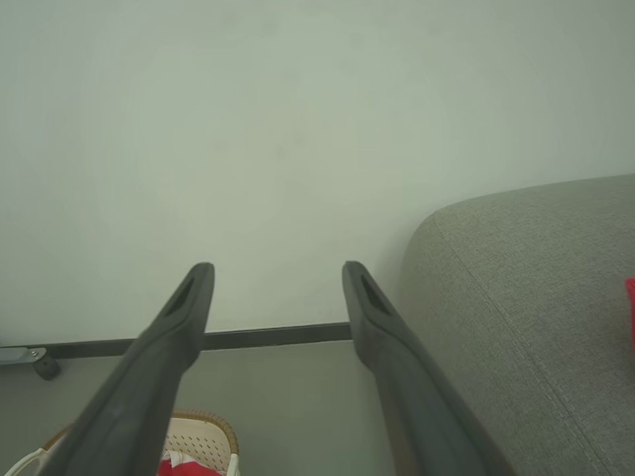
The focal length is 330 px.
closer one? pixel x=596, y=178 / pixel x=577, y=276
pixel x=577, y=276

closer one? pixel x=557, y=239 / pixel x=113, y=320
pixel x=557, y=239

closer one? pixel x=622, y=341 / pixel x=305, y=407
pixel x=622, y=341

